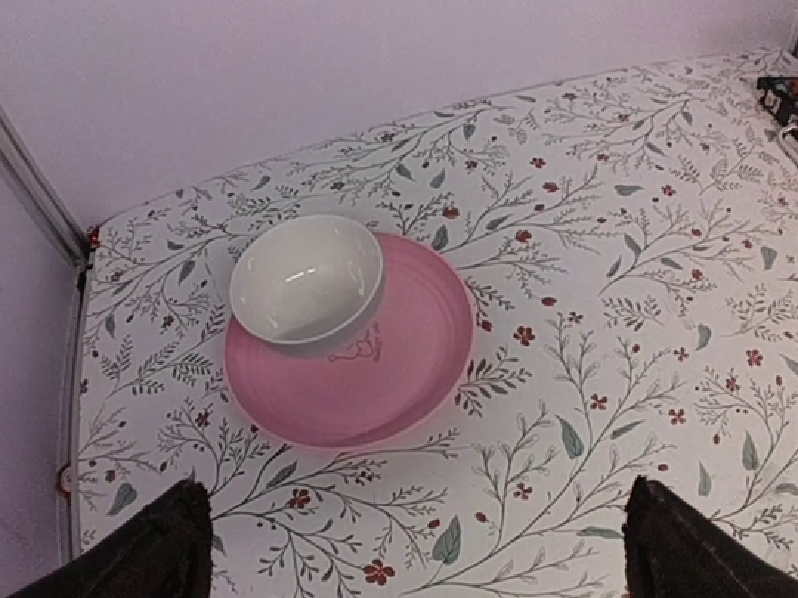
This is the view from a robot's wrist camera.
### Lateral shift needed to align the end effector with the pink saucer at (x=392, y=369)? Report lengths in centimeters.
1.9 centimetres left.

### Looking at this photo, what's the depth of the white cup at (x=308, y=279)?
(a) 20.1 centimetres
(b) 80.2 centimetres
(c) 40.1 centimetres
(d) 10.0 centimetres
(c)

### what's the forward distance to the pink saucer at (x=392, y=369) from the fingertips along the tool axis
(a) 24.0 centimetres
(b) 37.5 centimetres
(a)

### How far sideways must you move the gripper to be aligned with the white cup at (x=308, y=279)?
(a) 8.9 centimetres right
(b) 8.9 centimetres left
(b)

